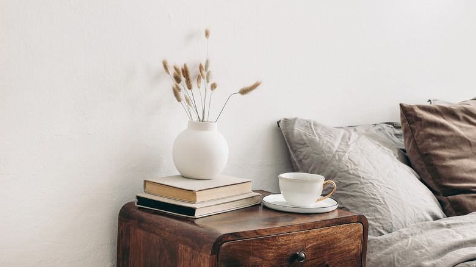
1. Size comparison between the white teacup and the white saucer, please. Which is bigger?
white saucer
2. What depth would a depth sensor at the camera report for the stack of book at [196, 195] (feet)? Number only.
4.1
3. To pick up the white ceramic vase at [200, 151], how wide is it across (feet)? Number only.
0.4
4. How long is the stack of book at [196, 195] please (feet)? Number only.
0.8
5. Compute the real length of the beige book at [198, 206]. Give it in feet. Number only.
0.8
